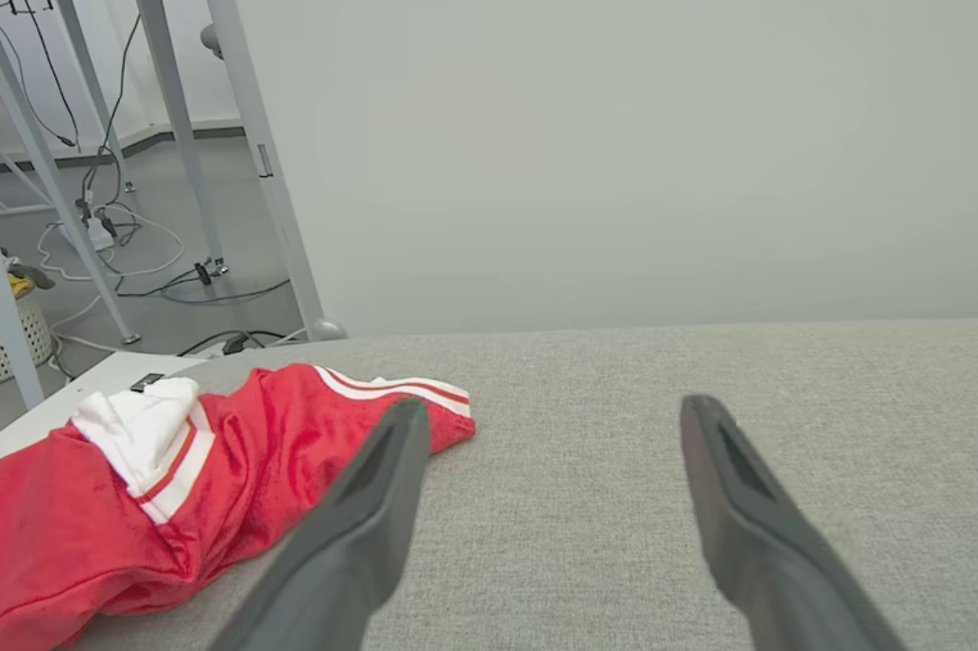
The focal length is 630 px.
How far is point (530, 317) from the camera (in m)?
0.739
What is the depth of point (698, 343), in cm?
44.2
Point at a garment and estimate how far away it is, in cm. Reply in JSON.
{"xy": [116, 515], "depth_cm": 24.1}
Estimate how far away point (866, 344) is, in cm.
42.7
